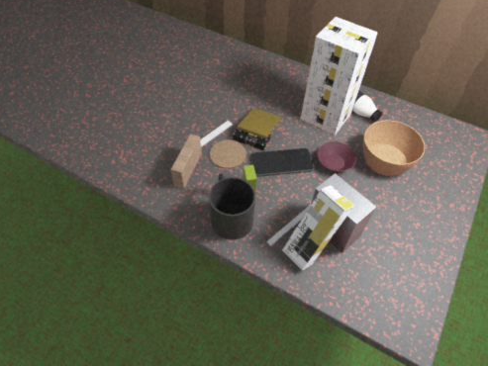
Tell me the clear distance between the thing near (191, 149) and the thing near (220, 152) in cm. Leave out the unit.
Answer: 2.0
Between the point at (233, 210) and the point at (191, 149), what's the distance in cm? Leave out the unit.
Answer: 16.4
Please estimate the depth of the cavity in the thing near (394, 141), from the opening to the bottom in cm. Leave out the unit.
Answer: 6.3
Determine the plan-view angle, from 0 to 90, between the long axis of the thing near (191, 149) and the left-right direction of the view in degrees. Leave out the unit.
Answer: 72
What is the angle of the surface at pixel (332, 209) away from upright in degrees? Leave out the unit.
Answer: 28
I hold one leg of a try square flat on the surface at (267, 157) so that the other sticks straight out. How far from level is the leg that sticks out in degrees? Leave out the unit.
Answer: 90
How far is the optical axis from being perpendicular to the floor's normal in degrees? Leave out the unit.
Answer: 55
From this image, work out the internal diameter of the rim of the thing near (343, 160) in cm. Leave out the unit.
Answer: 8.7
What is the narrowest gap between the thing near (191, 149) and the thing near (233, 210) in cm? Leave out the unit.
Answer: 7.8
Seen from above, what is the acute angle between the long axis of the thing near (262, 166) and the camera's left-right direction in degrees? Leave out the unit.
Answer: 7
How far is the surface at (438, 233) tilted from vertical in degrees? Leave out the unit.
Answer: 90
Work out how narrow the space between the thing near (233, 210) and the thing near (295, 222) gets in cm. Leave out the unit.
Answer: 4.3
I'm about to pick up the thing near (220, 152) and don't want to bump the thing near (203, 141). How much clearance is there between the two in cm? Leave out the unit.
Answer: 2.0
